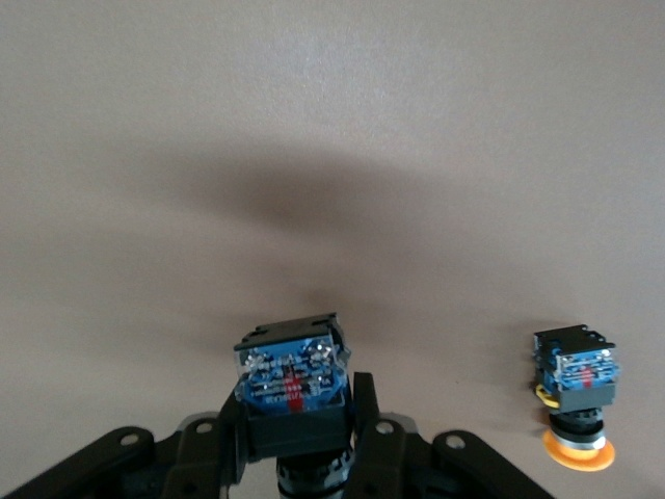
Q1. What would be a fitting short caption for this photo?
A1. Gripper with two blue switch parts

Q2. How much distance separates the camera from the button near (291, 378)?
A2. The depth of the button near (291, 378) is 13.0 cm.

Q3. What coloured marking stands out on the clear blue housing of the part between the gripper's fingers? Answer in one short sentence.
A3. A red mark stands out on the blue housing.

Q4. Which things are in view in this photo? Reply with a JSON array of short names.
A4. ["black gripper fingers", "blue and black push-button switch between the fingers", "blue and black push-button switch with a yellow-orange cap", "plain greyish-beige surface"]

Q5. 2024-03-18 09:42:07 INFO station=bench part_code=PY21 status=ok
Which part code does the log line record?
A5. PY21

Q6. Work out how far the yellow-orange cap near (579, 457) is from the camera's viewpoint.
A6. The camera is separated from the yellow-orange cap near (579, 457) by 24.3 cm.

Q7. How far is it from the spot at (235, 444) over to the spot at (435, 467)?
A7. From the spot at (235, 444) to the spot at (435, 467) it is 6.0 cm.

